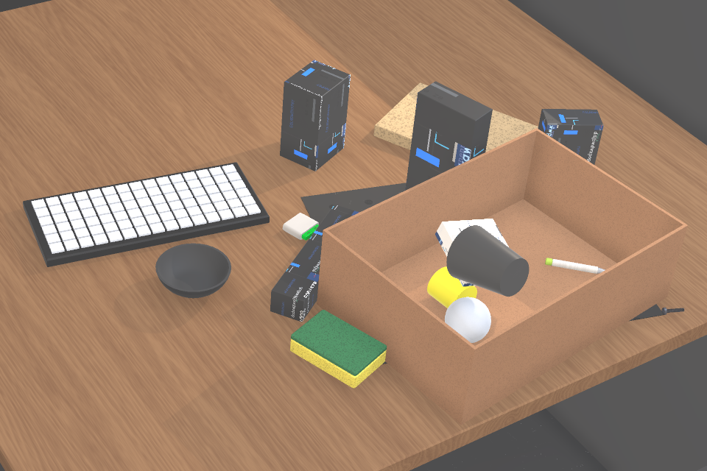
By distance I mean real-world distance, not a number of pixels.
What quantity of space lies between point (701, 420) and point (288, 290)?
0.914 metres

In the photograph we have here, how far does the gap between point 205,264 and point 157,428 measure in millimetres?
282

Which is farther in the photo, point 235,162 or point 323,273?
point 235,162

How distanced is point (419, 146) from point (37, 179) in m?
0.525

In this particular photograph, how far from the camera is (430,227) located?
1.855 m

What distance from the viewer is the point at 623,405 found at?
249.8cm

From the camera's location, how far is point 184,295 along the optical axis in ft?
5.716

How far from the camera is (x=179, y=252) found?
5.907 feet

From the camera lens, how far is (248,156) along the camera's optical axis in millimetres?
2014

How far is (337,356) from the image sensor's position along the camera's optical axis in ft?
5.469

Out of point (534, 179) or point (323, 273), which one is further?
point (534, 179)

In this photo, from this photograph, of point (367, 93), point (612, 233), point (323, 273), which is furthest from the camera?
point (367, 93)

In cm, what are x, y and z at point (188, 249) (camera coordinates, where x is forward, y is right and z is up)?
(180.5, -21.1, -1.8)

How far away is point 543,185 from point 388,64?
0.416m

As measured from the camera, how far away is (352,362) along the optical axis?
1.661 meters

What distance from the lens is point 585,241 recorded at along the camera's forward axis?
1915mm

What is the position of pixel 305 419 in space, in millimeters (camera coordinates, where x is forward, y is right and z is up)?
(1622, -55, -211)
